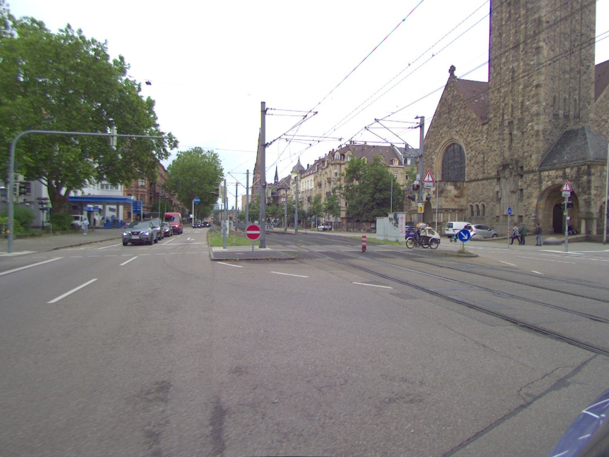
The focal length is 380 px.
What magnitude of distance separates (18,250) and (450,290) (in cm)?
2022

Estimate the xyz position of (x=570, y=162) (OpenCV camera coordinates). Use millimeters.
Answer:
(24168, -5752, 35209)

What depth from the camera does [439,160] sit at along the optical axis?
179 feet

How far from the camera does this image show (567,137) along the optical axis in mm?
38191

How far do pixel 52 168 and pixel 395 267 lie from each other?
41758 millimetres

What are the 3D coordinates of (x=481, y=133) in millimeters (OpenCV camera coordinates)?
(21255, -11014, 46185)

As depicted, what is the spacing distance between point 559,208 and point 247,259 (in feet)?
128

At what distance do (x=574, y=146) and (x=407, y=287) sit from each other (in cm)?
3720

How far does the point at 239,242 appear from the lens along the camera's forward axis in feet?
75.8

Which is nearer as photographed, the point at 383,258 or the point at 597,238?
the point at 383,258

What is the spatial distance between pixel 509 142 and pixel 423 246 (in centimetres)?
2708

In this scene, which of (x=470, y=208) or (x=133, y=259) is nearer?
(x=133, y=259)

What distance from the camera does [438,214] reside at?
49958 mm

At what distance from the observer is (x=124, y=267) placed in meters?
12.2

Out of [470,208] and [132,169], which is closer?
[132,169]

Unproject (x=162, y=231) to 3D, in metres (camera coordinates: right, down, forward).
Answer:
(-13.70, 0.28, 36.01)

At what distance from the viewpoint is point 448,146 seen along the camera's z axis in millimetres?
53289

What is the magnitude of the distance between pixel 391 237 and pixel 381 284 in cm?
2040

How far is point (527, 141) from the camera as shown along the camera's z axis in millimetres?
39612

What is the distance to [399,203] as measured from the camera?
7595 centimetres

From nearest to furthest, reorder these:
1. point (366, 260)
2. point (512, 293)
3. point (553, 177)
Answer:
1. point (512, 293)
2. point (366, 260)
3. point (553, 177)

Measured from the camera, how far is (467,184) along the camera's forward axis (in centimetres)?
4824

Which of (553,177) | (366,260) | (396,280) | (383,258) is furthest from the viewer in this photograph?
(553,177)
